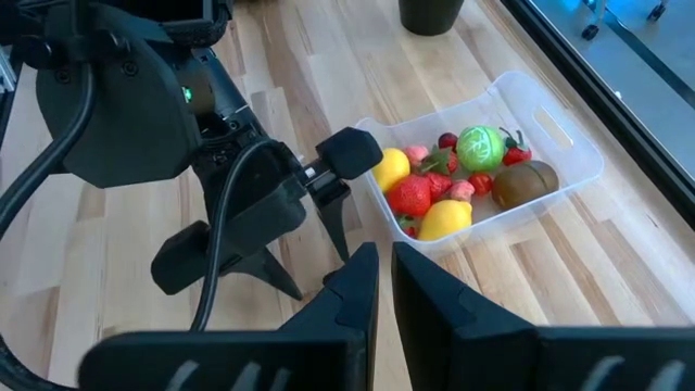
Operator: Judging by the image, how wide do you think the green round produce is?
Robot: 0.048 m
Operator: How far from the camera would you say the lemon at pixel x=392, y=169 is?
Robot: 0.363 m
